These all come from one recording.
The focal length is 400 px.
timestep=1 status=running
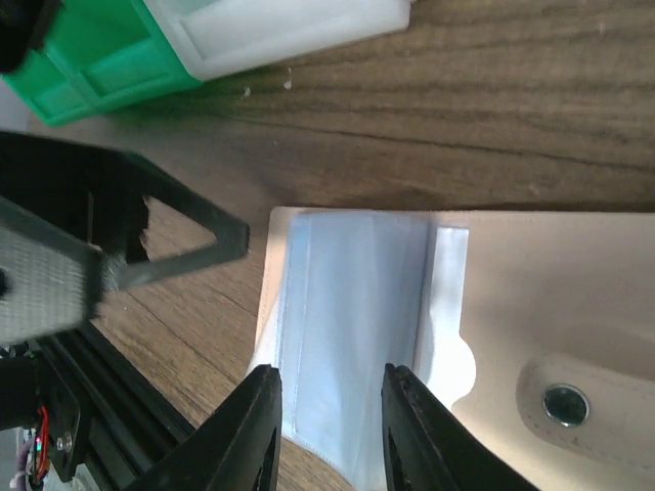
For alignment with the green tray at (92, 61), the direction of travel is left.
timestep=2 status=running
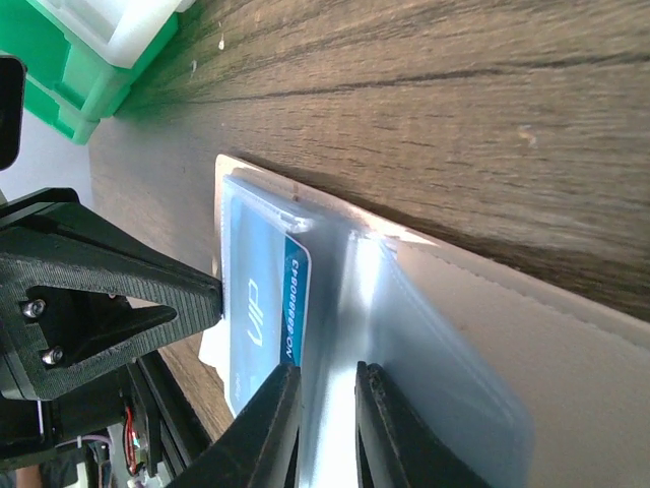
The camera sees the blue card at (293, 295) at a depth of 11.2 cm.
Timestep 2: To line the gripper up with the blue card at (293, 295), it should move 1.0 cm left and 1.1 cm up.
